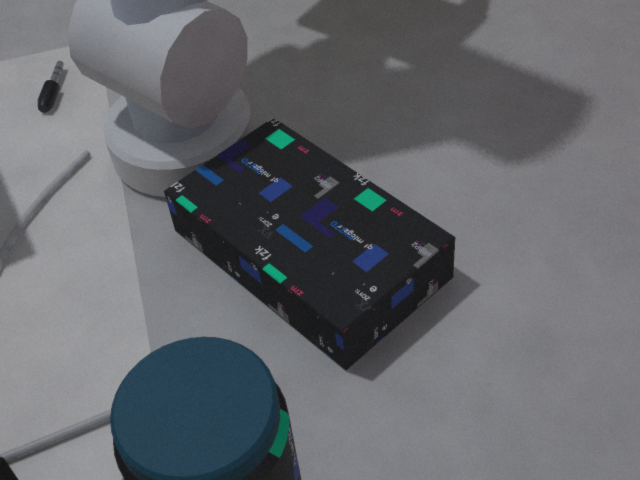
Depth comparison of the plug at (50, 89) and the box at (312, 239): the farther is the plug.
distance from the box at (312, 239) to the surface at (394, 218) is roughly 53 mm
The distance between the lens and the surface at (354, 270) is 549 mm.
The surface at (394, 218) is at a depth of 574 mm.
Of the surface at (251, 219) and the surface at (234, 473), the shallower in depth is the surface at (234, 473).
